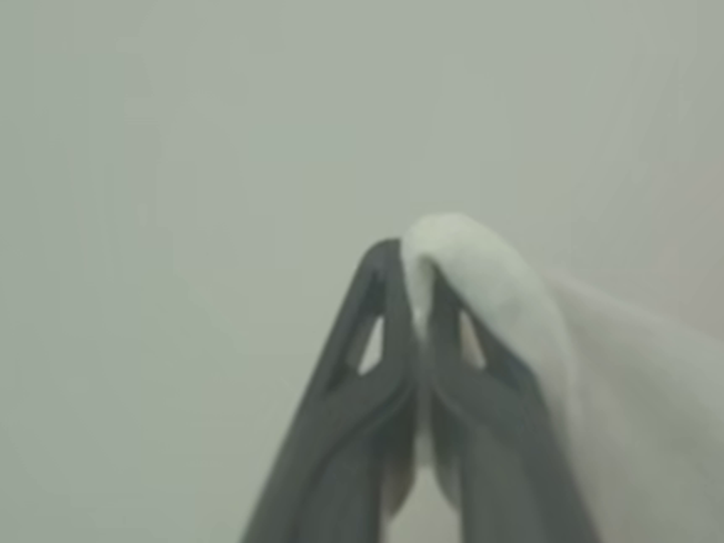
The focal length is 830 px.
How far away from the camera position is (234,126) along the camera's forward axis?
0.353m

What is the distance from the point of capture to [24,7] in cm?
34.1

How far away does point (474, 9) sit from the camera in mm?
350

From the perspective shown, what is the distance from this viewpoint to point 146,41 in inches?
13.49

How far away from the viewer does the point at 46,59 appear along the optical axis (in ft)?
1.133

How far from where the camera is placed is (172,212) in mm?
361

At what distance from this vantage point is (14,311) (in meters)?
0.361

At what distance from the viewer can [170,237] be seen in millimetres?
363

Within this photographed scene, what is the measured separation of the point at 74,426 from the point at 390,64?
0.205 m

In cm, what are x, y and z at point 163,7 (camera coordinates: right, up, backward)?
(-8.0, 10.9, -34.1)

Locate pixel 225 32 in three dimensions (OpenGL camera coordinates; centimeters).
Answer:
(-5.5, 10.0, -34.5)

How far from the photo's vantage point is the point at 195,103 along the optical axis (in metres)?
0.349

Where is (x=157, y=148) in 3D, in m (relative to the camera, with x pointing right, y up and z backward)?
(-0.083, 0.052, -0.352)
